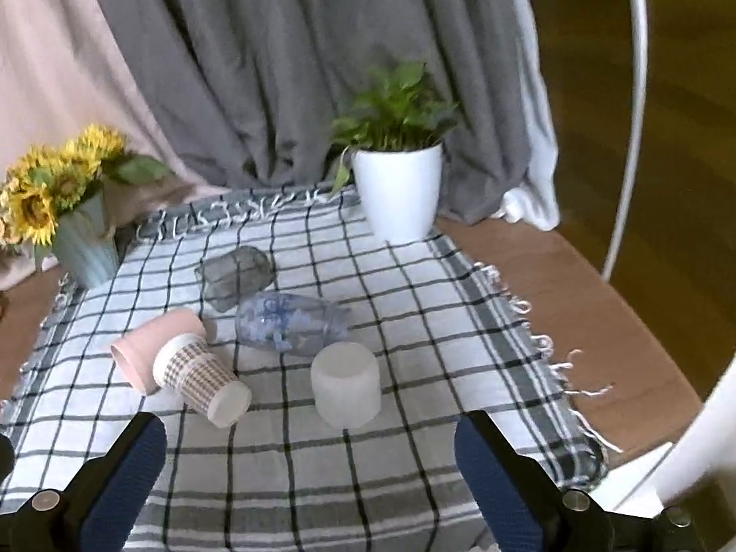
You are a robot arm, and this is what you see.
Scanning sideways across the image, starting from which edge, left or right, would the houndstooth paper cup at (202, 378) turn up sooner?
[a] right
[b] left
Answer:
[b] left
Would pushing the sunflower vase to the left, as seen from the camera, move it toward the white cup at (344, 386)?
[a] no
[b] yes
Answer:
[a] no
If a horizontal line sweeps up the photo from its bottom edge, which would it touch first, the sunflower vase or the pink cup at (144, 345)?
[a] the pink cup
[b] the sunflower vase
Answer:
[a] the pink cup
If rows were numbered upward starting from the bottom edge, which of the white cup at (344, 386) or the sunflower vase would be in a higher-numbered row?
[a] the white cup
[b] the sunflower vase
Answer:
[b] the sunflower vase
